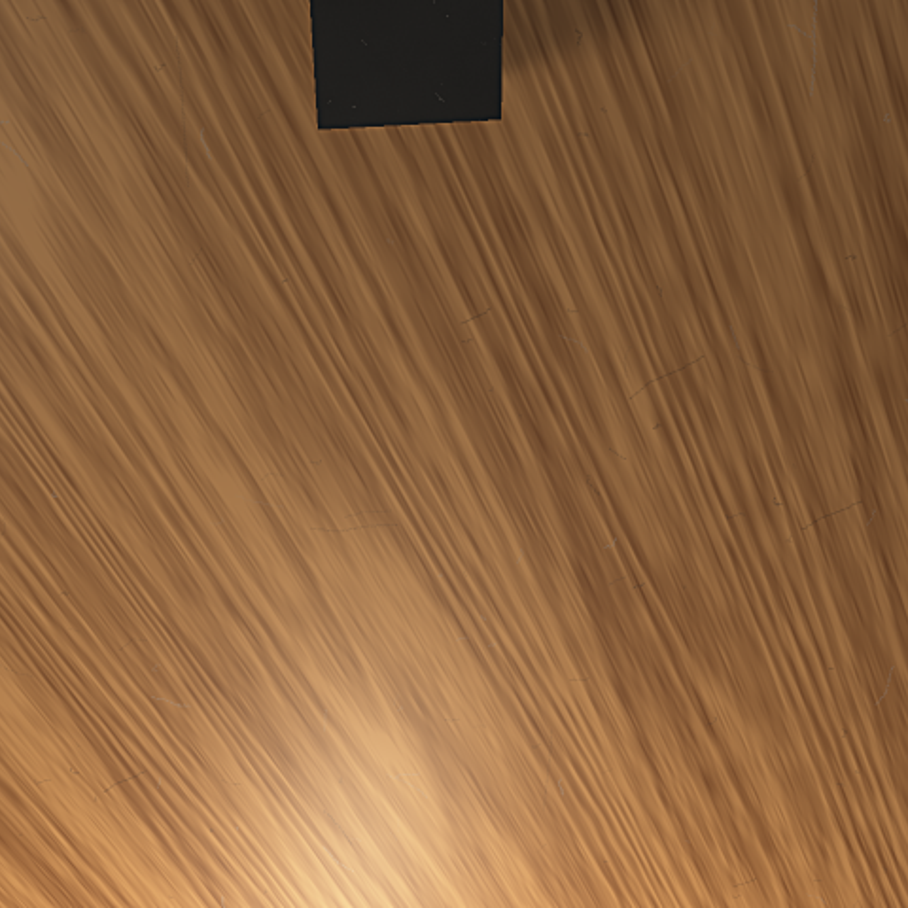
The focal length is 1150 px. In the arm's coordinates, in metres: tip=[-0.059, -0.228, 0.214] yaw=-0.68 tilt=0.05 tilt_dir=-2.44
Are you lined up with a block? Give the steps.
Block: pixel (407, 61)
Where the gripper would land: (346, 89)
Offset right in the picture ≈ 0.016 m
Offset up in the picture ≈ 0.007 m
Picture right, in the arm's axes = (cos(yaw), sin(yaw)) = (cos(-0.68), sin(-0.68)) = (0.778, -0.629)
Picture up, in the arm's axes = (-sin(yaw), cos(yaw)) = (0.629, 0.778)
Move = offset right × picture right + offset up × picture up = 0.016 × (0.778, -0.629) + 0.007 × (0.629, 0.778) = (0.017, -0.005) m
Target = tip + move = (-0.059, -0.228) + (0.017, -0.005) = (-0.042, -0.233) m
Distance to move = √(0.017² + (-0.005)²) = 0.018 m
Lined up (within 0.02 m)? 0.018 < 0.02, so yes
